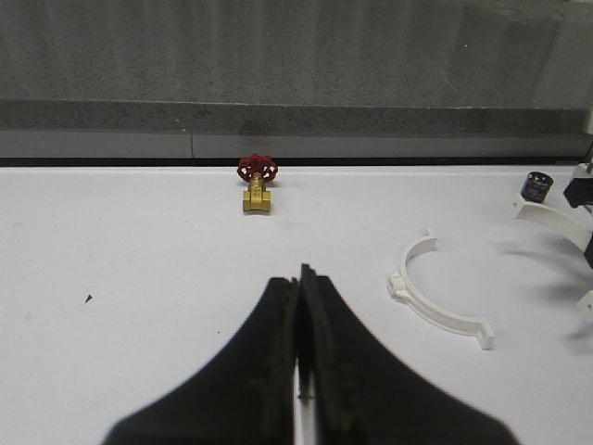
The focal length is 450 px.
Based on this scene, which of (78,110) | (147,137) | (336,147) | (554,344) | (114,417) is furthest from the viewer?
(336,147)

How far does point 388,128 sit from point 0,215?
48.9cm

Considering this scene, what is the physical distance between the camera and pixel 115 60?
2.042 ft

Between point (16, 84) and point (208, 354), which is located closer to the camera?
point (208, 354)

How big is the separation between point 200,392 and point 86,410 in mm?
351

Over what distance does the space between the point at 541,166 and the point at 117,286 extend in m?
0.603

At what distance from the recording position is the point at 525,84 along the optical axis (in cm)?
67.7

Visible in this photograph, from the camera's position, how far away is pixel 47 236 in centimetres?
50.5

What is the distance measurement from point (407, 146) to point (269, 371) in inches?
24.15

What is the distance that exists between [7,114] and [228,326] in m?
0.388

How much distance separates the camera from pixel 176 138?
61.2cm

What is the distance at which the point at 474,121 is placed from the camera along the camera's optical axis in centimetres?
62.3

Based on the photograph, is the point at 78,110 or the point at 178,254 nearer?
the point at 178,254

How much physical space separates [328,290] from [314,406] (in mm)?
29

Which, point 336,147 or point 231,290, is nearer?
point 231,290

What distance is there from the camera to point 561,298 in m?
0.476

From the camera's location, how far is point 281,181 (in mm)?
615

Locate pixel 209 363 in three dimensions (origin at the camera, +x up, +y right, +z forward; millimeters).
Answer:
(-28, -15, 78)

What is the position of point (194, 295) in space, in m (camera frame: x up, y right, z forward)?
(-0.092, -0.102, 0.451)

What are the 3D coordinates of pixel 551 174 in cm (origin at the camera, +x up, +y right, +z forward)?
(3.9, 36.7, 66.1)

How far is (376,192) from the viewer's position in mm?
609

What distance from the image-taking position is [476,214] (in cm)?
58.2

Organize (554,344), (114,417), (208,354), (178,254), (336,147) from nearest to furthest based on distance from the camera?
(114,417), (208,354), (554,344), (178,254), (336,147)
